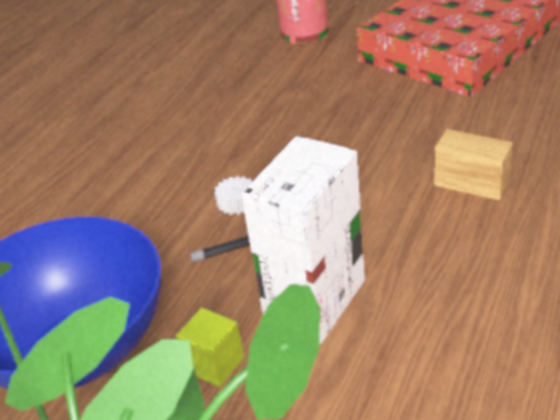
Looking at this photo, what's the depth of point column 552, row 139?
96.9 centimeters

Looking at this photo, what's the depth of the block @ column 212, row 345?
70.8 centimeters

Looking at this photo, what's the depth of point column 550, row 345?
72.7 centimeters

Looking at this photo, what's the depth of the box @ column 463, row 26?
110.3 centimeters

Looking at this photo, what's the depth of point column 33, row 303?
82.2 centimeters

